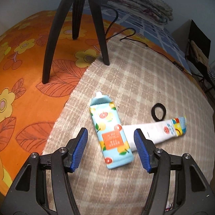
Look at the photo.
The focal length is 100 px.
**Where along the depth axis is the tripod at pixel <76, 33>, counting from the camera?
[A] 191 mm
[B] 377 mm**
A

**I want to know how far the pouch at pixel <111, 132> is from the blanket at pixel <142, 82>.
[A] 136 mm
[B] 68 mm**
A

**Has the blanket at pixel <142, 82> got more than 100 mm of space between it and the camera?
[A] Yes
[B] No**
A

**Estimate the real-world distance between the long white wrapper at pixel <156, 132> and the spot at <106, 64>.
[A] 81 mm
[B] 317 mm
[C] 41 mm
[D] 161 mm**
D

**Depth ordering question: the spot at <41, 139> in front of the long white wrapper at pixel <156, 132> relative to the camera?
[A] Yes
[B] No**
A

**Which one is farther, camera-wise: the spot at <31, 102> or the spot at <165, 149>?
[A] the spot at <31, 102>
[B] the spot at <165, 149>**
B

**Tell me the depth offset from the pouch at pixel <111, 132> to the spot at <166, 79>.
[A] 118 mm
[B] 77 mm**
A

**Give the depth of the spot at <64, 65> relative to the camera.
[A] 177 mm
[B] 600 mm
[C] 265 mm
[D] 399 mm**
A

